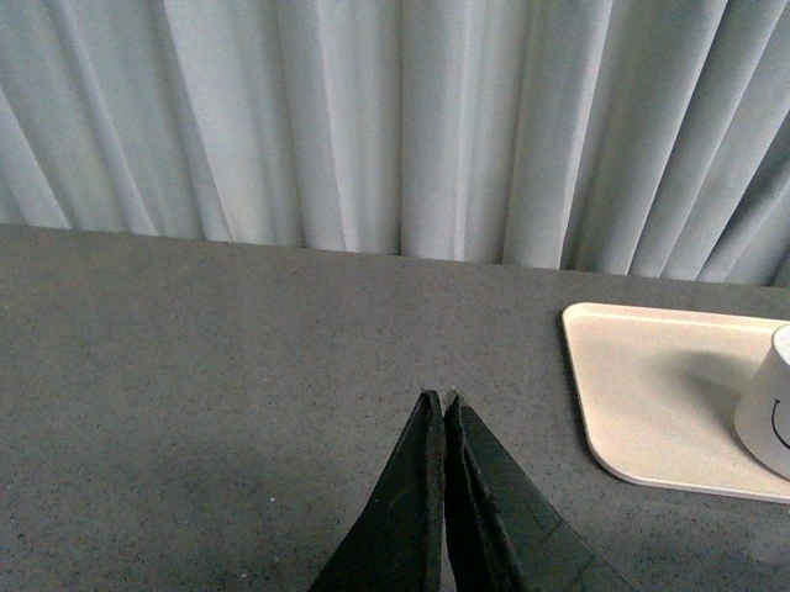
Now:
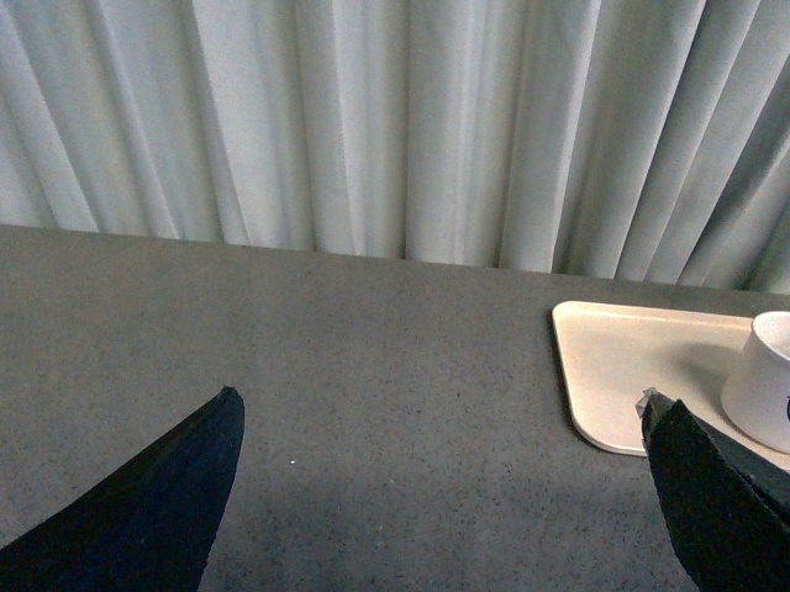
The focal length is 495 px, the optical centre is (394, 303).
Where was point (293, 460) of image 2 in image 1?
[271, 498]
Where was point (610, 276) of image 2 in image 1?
[624, 272]
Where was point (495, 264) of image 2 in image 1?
[499, 259]
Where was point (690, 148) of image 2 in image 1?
[717, 132]
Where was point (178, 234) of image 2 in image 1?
[155, 231]
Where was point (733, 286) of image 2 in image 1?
[760, 281]
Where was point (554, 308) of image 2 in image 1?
[564, 311]
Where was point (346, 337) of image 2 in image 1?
[335, 346]
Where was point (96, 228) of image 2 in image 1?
[67, 225]
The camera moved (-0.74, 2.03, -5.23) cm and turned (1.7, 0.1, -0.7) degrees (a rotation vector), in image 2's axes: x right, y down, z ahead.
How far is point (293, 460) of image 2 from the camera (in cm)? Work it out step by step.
In image 1: (271, 498)
Lens distortion: small
With the camera's turn undone = (271, 498) rotated by (-1.7, -0.1, 0.7) degrees = (266, 514)
Shift in y = 514 - 460 = 54 px
Pixels from centre = 514 - 303 = 211 px
Depth = (focal length · move down - pixels from centre · move ahead) / shift = (495 · 2.03 - 211 · (-5.23)) / 54 = (1004.85 - (-1103.53)) / 54 = 2108.38 / 54 = 39.0 cm
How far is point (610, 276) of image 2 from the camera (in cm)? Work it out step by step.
In image 1: (624, 272)
Lens distortion: small
With the camera's turn undone = (624, 272) rotated by (-1.7, -0.1, 0.7) degrees = (623, 290)
Shift in y = 290 - 276 = 14 px
Pixels from centre = 290 - 303 = -13 px
Depth = (focal length · move down - pixels from centre · move ahead) / shift = (495 · 2.03 - (-13) · (-5.23)) / 14 = (1004.85 - 67.99) / 14 = 936.86 / 14 = 66.9 cm
